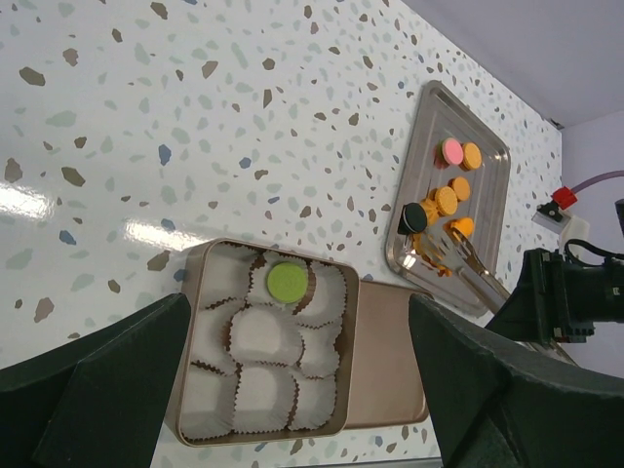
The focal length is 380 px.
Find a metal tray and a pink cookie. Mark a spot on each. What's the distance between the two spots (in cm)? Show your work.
Metal tray: at (443, 117), depth ≈ 65.2 cm
Pink cookie: at (451, 148), depth ≈ 63.2 cm
Difference in the image plane ≈ 5.9 cm
Depth difference = 65.2 - 63.2 = 2.0 cm
Straight-line distance = sqrt(difference in the image plane^2 + depth difference^2) = sqrt(5.9^2 + 2.0^2) = 6.2 cm
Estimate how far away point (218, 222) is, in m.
0.410
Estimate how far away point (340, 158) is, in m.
0.516
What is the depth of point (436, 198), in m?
0.605
